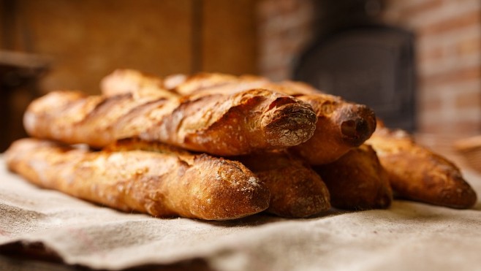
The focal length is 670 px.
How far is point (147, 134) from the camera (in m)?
0.84
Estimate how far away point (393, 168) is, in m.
0.90
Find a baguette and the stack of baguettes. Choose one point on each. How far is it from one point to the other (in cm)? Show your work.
Baguette: at (175, 121), depth ≈ 80.8 cm
Stack of baguettes: at (225, 150), depth ≈ 75.7 cm
Difference in the image plane ≈ 7.0 cm
Depth difference = 80.8 - 75.7 = 5.1 cm
Distance = √(difference in the image plane² + depth difference²) = √(7.0² + 5.1²) = 8.7 cm
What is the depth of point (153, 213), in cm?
77.6
